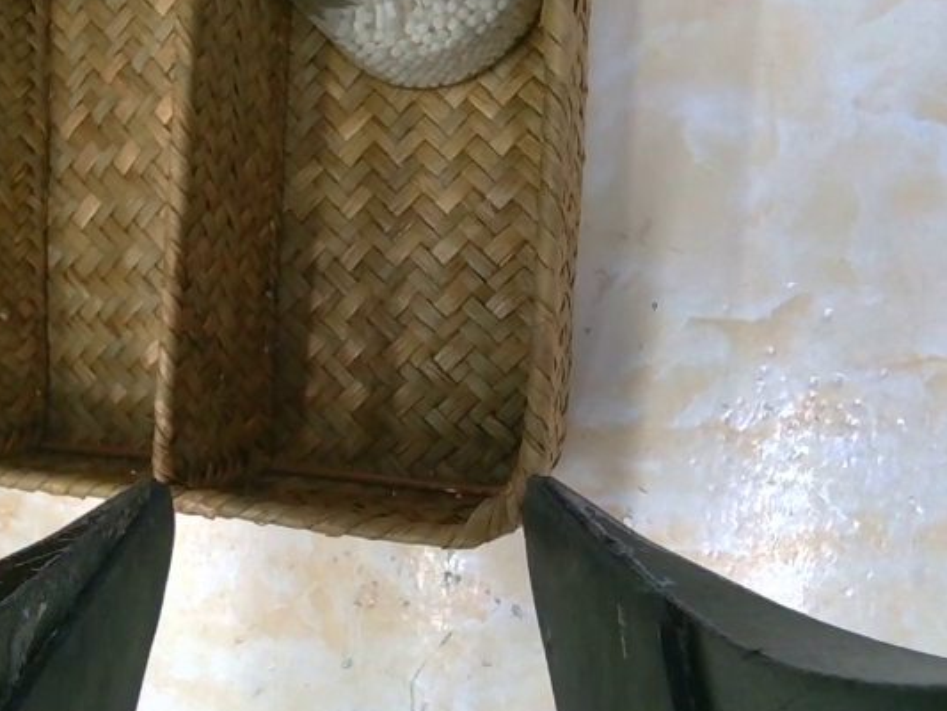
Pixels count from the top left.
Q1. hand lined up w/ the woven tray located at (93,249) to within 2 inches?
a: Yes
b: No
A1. b: No

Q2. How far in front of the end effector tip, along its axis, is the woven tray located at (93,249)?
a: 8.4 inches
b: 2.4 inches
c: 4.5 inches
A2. c: 4.5 inches

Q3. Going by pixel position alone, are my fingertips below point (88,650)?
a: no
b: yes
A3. a: no

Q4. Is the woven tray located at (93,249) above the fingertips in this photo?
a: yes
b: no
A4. a: yes

